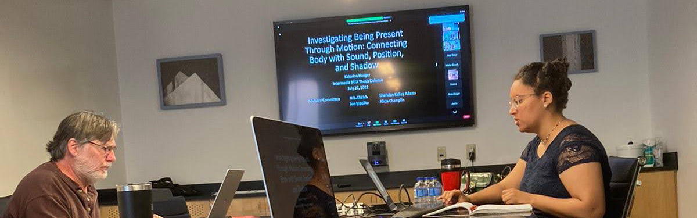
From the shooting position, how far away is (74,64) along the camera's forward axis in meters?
4.82

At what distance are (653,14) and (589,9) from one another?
1.33ft

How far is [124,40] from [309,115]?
1481 mm

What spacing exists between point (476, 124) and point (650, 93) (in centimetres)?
119

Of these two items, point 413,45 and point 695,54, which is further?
point 413,45

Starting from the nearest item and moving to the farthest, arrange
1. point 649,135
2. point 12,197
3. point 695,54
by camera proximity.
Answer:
point 12,197
point 695,54
point 649,135

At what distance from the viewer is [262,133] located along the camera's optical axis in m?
1.43

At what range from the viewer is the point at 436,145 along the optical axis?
5152 mm

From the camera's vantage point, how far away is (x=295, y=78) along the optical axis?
5.16m

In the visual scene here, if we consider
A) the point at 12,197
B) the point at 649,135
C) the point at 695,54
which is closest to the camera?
the point at 12,197

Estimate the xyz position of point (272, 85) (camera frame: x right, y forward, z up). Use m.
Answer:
(-0.55, 5.26, 0.17)

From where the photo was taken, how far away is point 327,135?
521 centimetres

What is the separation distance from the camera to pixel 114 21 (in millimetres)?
5383

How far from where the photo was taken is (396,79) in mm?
5105

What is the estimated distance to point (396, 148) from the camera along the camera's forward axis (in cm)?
518

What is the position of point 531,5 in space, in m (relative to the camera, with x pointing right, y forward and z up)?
(1.27, 5.09, 0.72)

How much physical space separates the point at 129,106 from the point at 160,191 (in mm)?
2297

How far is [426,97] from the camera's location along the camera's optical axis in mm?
5094

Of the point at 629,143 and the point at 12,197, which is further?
the point at 629,143

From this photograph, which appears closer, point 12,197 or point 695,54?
point 12,197

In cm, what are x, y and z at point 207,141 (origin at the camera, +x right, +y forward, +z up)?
(-103, 532, -24)

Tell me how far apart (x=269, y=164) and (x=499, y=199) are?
1.64m

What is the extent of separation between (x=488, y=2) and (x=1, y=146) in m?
3.22
